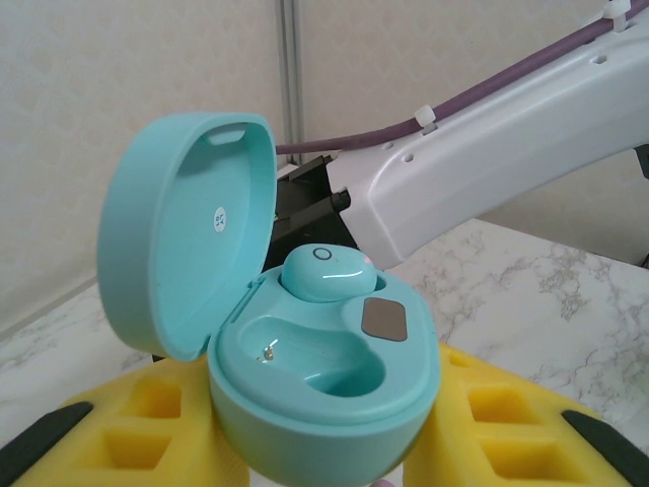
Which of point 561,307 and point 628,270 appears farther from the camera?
point 628,270

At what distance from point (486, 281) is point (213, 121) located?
1.925 feet

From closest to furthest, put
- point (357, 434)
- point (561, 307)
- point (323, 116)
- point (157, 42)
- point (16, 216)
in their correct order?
point (357, 434) → point (16, 216) → point (561, 307) → point (157, 42) → point (323, 116)

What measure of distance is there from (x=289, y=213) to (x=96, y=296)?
47.8 centimetres

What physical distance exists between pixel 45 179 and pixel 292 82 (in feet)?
1.732

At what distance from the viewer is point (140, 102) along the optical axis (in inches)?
23.49

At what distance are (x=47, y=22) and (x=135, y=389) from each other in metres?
0.559

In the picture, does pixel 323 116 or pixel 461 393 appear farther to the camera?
pixel 323 116

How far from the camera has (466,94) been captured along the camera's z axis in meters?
0.205

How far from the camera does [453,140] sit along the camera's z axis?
194 mm

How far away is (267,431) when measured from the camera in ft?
0.205

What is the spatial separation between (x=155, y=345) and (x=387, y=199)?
0.152 meters

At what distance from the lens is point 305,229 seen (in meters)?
0.201

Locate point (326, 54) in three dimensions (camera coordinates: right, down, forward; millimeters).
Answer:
(10, -386, 809)

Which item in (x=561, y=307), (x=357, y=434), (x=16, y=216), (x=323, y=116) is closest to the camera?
(x=357, y=434)

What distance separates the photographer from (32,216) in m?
0.521

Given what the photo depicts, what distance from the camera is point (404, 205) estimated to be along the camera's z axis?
0.674ft

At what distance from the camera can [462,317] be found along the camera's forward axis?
21.09 inches

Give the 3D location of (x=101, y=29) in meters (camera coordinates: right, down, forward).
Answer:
(-0.287, -0.279, 0.514)

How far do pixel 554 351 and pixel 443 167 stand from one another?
1.335 feet

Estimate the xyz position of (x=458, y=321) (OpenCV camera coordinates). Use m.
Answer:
(0.184, 0.104, 0.531)

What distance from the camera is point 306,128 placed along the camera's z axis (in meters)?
0.926
